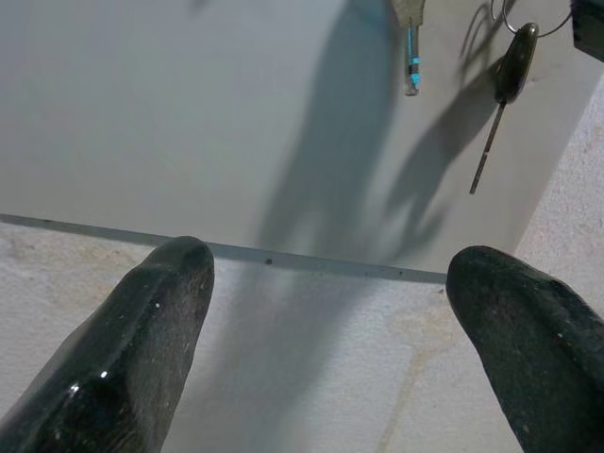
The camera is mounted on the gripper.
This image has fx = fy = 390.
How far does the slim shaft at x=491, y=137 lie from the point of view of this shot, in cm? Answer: Maybe 20.0 centimeters.
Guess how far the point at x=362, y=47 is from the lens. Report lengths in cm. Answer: The camera is 17.8 centimeters from the point at x=362, y=47.
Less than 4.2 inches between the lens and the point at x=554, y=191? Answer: Nope.
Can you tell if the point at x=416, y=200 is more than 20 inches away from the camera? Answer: Nope.
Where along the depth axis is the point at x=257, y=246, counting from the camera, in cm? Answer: Its depth is about 21.2 centimeters.
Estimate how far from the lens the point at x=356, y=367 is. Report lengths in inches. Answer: About 10.3 inches.
